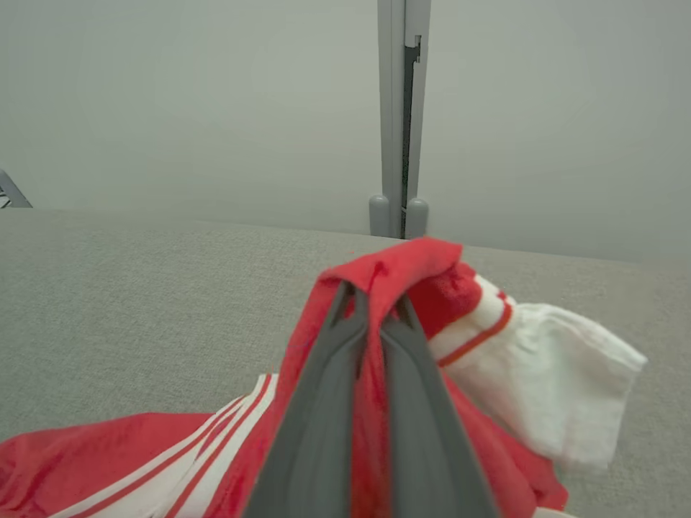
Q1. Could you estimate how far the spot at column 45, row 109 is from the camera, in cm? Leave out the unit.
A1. 73

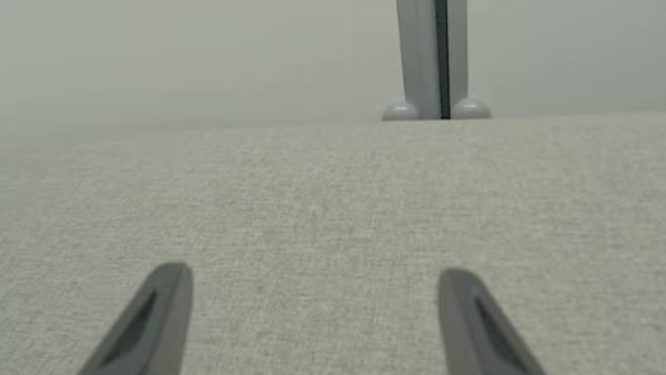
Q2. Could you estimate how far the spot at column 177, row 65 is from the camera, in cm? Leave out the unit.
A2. 70

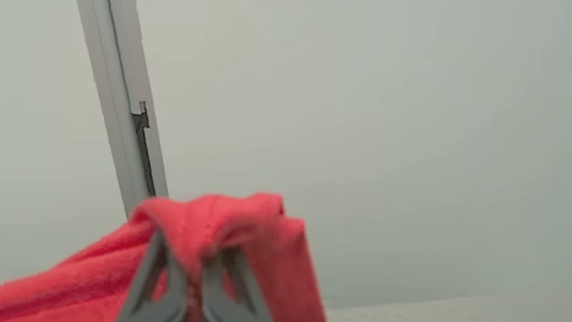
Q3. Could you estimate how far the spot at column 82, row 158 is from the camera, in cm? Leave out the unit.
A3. 65

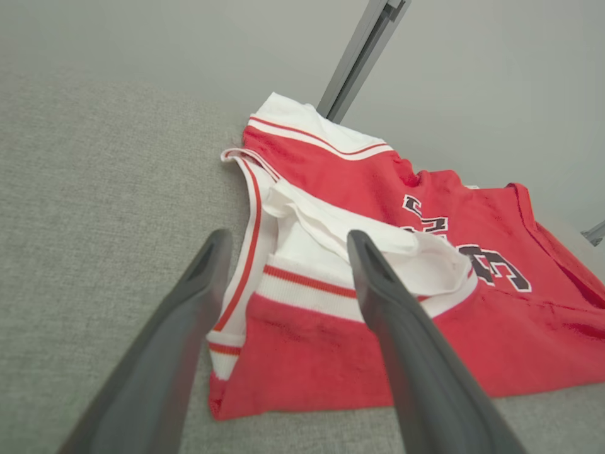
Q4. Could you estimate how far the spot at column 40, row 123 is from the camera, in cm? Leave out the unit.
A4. 19

